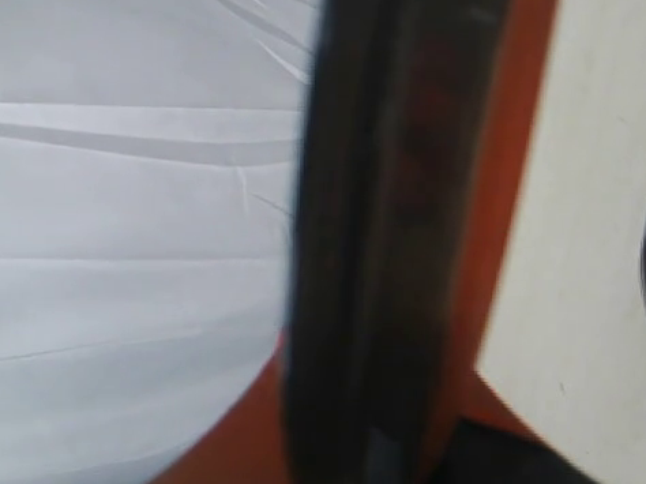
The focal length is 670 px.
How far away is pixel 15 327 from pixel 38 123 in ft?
0.648

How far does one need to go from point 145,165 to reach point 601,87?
15.09 inches

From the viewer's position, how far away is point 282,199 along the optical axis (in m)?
0.634

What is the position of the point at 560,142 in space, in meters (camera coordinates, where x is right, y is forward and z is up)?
(0.149, 0.411, 0.062)

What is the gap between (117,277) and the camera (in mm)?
636

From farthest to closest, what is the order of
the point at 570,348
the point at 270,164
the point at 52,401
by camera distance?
the point at 52,401, the point at 270,164, the point at 570,348

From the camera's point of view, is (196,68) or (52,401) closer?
(196,68)

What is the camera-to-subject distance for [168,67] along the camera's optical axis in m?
0.556

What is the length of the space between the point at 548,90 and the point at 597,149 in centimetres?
7.1

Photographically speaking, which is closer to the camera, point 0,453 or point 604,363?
point 604,363

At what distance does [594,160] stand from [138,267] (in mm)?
422

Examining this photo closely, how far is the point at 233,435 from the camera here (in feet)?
0.265

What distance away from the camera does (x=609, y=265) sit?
359mm

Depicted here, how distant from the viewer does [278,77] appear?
57.9cm

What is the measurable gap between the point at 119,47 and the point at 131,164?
0.332 feet

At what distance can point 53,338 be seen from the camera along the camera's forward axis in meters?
0.652

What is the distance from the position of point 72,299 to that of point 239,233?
16.0 centimetres

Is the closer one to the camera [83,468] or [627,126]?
[627,126]

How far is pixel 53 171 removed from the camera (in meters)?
0.577

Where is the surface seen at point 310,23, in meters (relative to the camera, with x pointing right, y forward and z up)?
(-0.011, 0.562, 0.186)

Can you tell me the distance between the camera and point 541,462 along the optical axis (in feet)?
0.241

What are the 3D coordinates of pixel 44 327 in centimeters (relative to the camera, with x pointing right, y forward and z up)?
(-25.5, 64.4, -7.7)

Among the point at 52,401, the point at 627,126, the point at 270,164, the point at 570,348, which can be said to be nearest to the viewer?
the point at 627,126
